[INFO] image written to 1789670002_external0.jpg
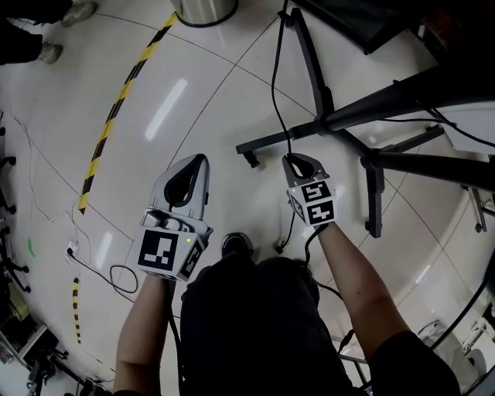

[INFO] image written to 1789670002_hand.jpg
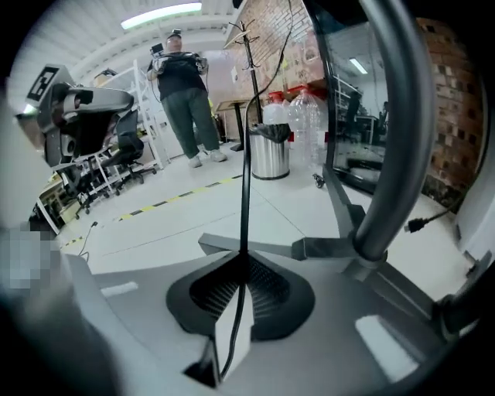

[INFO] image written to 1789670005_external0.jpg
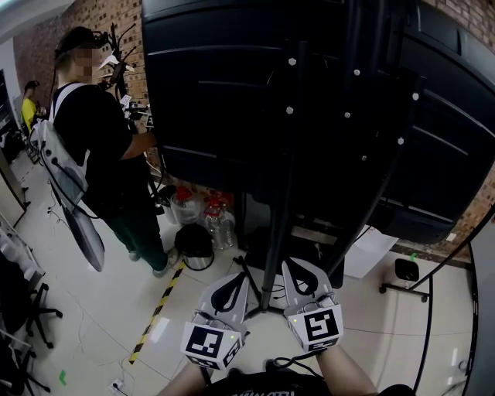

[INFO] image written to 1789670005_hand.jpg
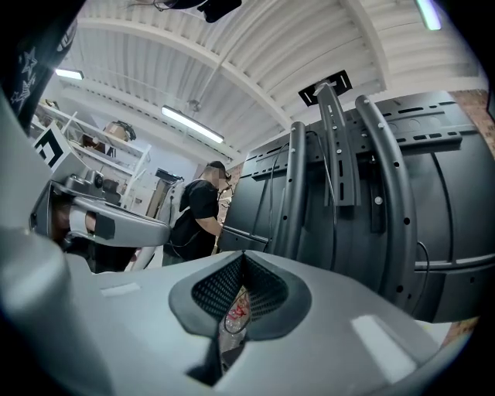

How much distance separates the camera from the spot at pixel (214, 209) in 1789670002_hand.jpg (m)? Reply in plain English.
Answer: Measured from the camera, the spot at pixel (214, 209) in 1789670002_hand.jpg is 0.452m away.
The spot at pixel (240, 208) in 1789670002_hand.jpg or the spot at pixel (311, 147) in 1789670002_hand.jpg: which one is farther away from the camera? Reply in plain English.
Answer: Of the pair the spot at pixel (240, 208) in 1789670002_hand.jpg and the spot at pixel (311, 147) in 1789670002_hand.jpg, the one farther out is the spot at pixel (311, 147) in 1789670002_hand.jpg.
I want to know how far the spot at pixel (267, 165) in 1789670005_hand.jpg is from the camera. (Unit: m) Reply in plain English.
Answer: The spot at pixel (267, 165) in 1789670005_hand.jpg sits 0.431m from the camera.
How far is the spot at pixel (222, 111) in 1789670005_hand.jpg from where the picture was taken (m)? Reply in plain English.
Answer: The camera is separated from the spot at pixel (222, 111) in 1789670005_hand.jpg by 1.794m.
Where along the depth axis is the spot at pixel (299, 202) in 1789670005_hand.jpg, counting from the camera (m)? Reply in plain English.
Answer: From the look of it, the spot at pixel (299, 202) in 1789670005_hand.jpg is 0.231m from the camera.
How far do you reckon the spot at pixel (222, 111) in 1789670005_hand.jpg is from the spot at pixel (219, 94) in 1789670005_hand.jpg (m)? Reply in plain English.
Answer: In the real scene, the spot at pixel (222, 111) in 1789670005_hand.jpg and the spot at pixel (219, 94) in 1789670005_hand.jpg are separated by 0.331m, point to point.
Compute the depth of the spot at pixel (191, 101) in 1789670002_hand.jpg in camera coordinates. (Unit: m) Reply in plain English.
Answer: The camera's distance to the spot at pixel (191, 101) in 1789670002_hand.jpg comes out to 0.876m.
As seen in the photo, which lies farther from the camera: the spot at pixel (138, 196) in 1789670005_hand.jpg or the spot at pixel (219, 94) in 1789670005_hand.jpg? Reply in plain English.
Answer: Checking the spot at pixel (138, 196) in 1789670005_hand.jpg against the spot at pixel (219, 94) in 1789670005_hand.jpg, the farther from the camera turns out to be the spot at pixel (138, 196) in 1789670005_hand.jpg.
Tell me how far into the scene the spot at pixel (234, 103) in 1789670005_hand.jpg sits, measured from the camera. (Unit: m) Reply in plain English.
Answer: The spot at pixel (234, 103) in 1789670005_hand.jpg appears at a camera distance of 1.610m.
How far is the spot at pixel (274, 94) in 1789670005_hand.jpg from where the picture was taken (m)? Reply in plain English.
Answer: The image puts the spot at pixel (274, 94) in 1789670005_hand.jpg at a depth of 1.315m.
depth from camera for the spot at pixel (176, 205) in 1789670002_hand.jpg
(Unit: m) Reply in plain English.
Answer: The spot at pixel (176, 205) in 1789670002_hand.jpg has a depth from the camera of 0.534m.
